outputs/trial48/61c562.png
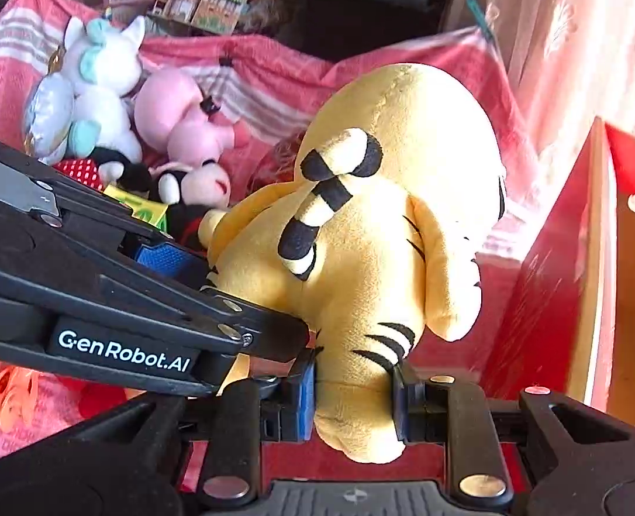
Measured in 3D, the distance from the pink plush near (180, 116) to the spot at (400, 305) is 561 millimeters.
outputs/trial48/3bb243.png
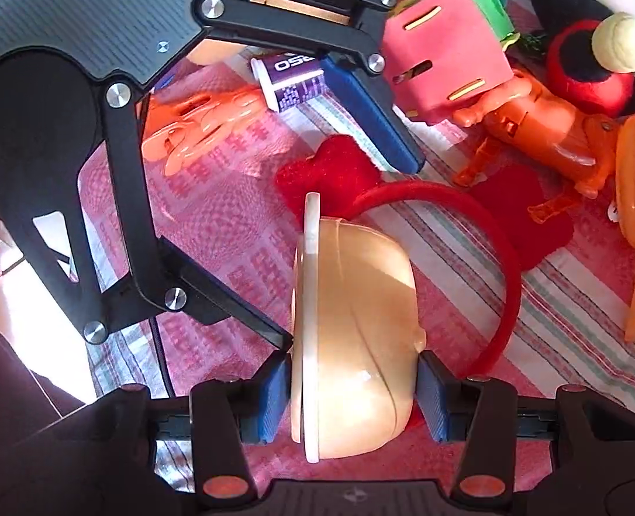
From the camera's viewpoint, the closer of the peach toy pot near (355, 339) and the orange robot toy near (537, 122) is the peach toy pot.
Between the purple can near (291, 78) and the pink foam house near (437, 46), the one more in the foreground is the pink foam house.
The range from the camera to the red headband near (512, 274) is 235 millimeters.
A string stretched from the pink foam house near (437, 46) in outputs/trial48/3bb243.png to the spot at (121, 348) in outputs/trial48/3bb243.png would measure 279 millimeters.
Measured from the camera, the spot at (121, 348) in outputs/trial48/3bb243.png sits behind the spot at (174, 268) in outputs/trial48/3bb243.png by 153 millimeters.
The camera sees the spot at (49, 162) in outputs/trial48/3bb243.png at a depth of 103 millimeters.
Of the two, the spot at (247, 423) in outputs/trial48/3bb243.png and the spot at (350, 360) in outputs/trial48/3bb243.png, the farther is the spot at (350, 360) in outputs/trial48/3bb243.png.
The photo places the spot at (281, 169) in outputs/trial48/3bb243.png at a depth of 276 millimeters.
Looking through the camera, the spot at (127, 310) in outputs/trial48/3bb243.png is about 123 millimeters away.
